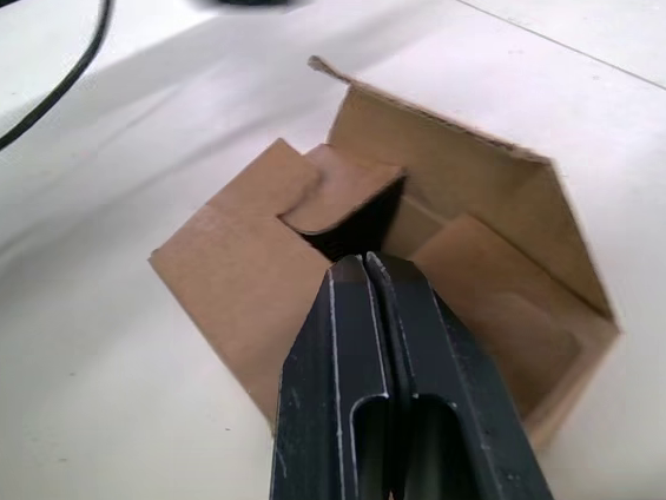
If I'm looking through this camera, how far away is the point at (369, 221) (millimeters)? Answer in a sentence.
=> The z-distance from the camera to the point at (369, 221) is 128 millimeters.
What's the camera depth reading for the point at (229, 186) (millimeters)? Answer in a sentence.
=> In camera coordinates, the point at (229, 186) has a depth of 136 millimeters.
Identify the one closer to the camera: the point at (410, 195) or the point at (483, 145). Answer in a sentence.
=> In this photo, of the point at (410, 195) and the point at (483, 145), the one closer to the camera is the point at (483, 145).
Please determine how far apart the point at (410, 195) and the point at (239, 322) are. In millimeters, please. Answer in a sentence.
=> A straight line from the point at (410, 195) to the point at (239, 322) would be 55 millimeters long.
